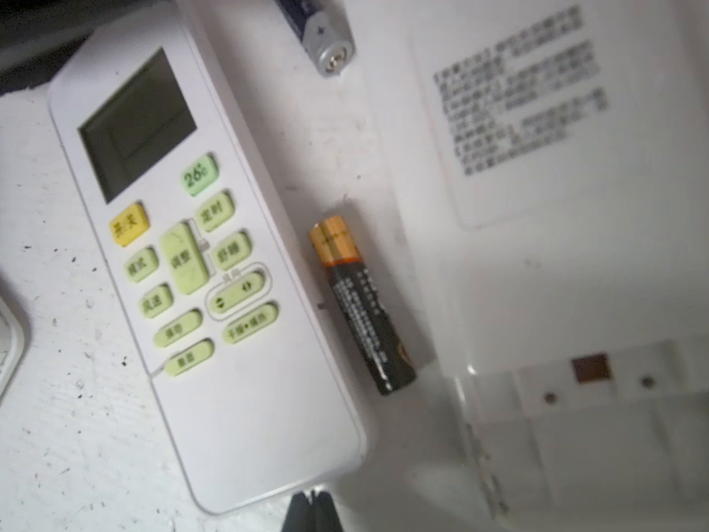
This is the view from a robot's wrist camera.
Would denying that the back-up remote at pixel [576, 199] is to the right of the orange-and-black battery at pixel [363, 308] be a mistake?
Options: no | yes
yes
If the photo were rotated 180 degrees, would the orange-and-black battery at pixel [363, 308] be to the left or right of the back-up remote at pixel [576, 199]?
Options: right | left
right
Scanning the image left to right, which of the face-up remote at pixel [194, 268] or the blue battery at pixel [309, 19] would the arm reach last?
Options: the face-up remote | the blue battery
the blue battery
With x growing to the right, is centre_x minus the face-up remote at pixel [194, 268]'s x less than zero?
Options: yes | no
no
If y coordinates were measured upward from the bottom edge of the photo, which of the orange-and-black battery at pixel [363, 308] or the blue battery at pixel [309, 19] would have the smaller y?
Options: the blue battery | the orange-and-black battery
the orange-and-black battery
